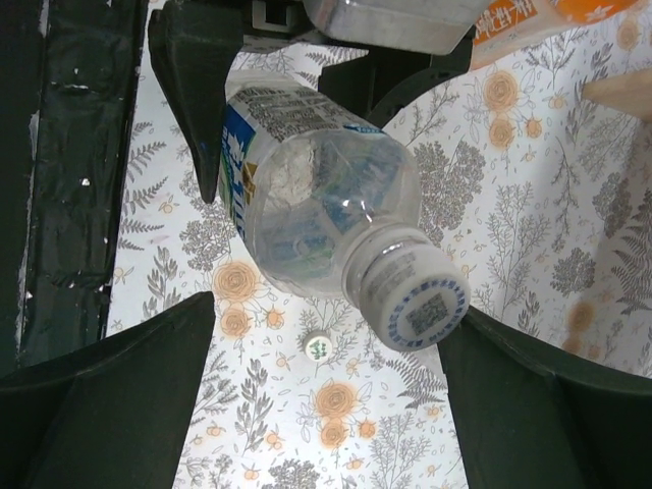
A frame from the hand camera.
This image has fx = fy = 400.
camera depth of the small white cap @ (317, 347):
40 cm
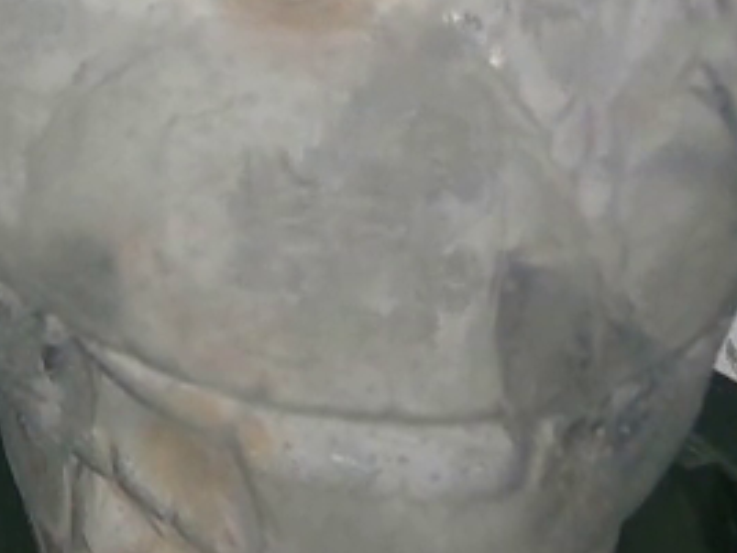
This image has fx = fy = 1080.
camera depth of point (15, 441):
10 cm
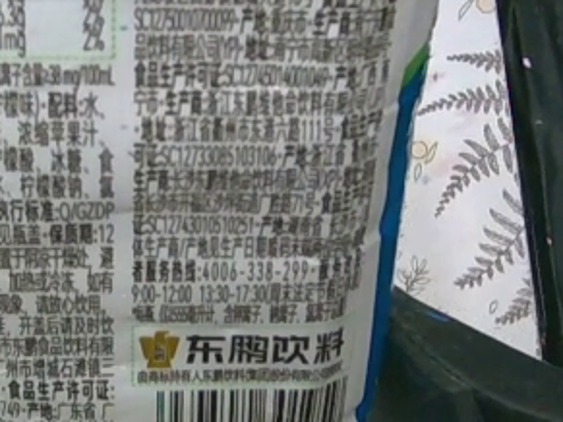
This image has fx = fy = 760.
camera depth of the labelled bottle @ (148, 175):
7 cm
